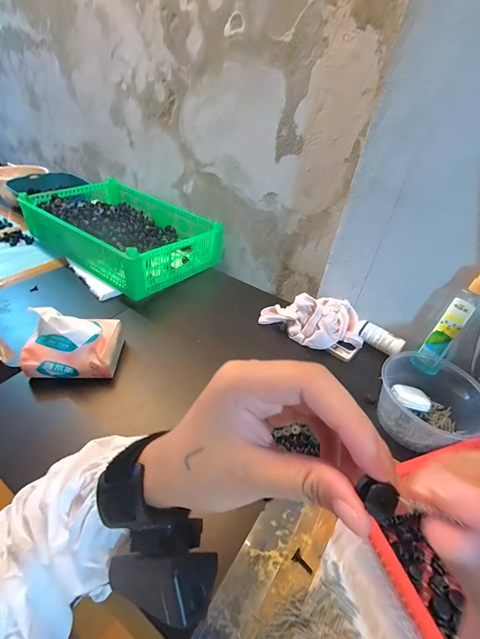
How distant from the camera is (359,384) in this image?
0.51 meters

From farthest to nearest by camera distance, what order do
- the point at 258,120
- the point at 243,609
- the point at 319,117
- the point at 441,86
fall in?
1. the point at 258,120
2. the point at 319,117
3. the point at 441,86
4. the point at 243,609

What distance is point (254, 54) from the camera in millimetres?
579

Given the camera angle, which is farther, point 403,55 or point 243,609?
point 403,55

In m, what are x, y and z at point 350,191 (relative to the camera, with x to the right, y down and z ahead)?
(0.197, -0.227, 0.517)

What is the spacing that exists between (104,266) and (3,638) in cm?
58.9

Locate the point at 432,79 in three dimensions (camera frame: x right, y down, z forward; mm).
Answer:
(258, -321, 390)

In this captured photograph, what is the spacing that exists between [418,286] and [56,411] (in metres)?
0.66

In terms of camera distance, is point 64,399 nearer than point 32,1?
Yes

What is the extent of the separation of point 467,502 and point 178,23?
908 mm

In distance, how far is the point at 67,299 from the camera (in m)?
0.71

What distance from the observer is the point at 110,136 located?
932 millimetres

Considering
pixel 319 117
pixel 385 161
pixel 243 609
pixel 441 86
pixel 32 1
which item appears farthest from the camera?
pixel 32 1

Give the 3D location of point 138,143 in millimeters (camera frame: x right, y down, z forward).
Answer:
(-303, -527, 873)

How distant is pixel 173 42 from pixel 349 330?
29.61 inches

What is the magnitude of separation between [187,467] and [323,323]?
457mm

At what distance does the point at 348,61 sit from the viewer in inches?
19.84

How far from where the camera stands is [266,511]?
1.178 ft

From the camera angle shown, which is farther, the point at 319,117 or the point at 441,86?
the point at 319,117

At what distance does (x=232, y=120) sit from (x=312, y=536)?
794mm

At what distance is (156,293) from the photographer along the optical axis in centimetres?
67.8

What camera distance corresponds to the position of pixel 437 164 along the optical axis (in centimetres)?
43.2

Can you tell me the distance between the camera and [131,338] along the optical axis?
0.57 meters
